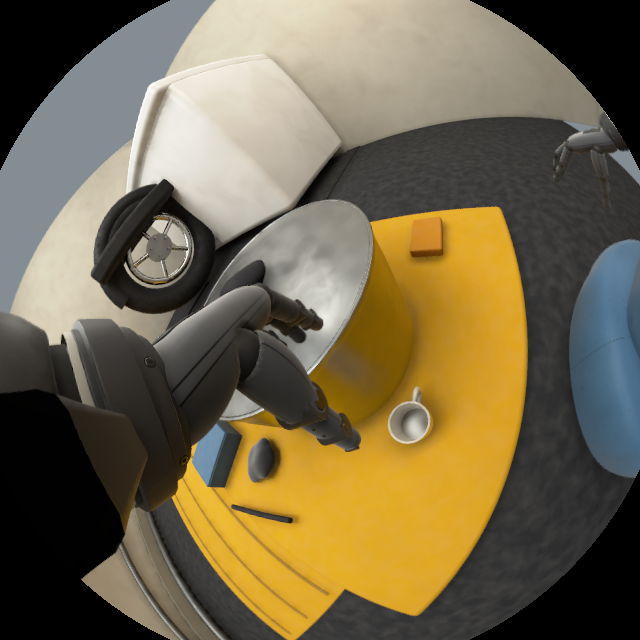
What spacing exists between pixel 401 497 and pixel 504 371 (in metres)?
0.36

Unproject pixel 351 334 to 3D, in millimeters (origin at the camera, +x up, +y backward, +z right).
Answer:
(-19, -271, 40)

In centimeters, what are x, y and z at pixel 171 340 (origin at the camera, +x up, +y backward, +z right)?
(-0.7, -6.1, -5.1)

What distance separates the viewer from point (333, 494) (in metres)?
0.42

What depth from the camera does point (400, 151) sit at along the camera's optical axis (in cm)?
119.2

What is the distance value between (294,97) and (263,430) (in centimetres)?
246.0

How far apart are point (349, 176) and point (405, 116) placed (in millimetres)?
978

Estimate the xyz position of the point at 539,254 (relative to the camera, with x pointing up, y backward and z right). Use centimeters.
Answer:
(20.8, -39.2, 69.6)

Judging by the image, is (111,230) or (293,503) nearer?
(293,503)

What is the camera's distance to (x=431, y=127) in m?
1.18

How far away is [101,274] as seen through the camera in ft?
3.13

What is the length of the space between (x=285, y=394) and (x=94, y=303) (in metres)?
3.38

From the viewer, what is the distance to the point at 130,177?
1.12 metres

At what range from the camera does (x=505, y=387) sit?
32.0 cm

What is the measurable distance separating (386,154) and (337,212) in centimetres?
148.9

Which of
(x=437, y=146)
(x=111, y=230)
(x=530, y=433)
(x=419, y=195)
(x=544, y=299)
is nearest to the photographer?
(x=530, y=433)

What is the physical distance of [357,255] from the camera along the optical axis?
0.30 meters

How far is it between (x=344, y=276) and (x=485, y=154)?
1.34 m

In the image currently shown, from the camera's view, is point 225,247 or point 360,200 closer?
point 360,200

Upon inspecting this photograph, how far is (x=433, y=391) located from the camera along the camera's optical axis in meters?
0.42

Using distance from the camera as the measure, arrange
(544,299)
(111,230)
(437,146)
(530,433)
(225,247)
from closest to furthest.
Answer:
1. (530,433)
2. (544,299)
3. (437,146)
4. (111,230)
5. (225,247)

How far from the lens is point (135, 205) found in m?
1.18

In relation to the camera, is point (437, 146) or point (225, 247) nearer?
point (437, 146)
